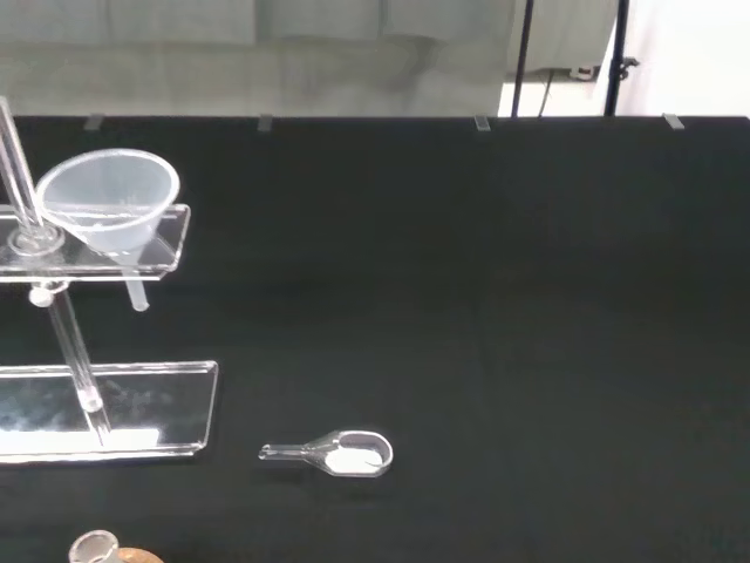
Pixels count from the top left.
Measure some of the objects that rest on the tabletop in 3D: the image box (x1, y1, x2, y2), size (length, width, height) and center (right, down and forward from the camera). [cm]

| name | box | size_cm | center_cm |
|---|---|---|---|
| clear glass scoop | [259, 430, 394, 477] | [10.5, 3.0, 1.6] | [-4.0, 13.9, 57.6] |

